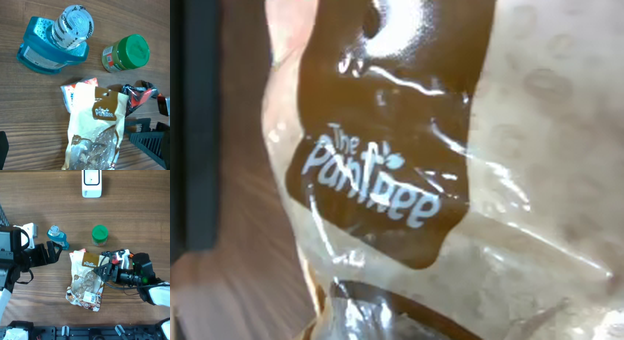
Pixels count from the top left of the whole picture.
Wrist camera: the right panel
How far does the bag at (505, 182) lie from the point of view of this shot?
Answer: 3.7 inches.
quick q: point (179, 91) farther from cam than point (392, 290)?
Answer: Yes.
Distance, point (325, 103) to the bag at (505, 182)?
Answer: 2.3 inches.
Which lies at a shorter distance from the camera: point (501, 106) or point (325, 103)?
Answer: Point (501, 106).
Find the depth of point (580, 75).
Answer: 3.3 inches.
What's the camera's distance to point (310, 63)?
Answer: 5.4 inches.
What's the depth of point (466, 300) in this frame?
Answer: 4.0 inches.
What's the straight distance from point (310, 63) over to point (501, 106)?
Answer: 2.6 inches.
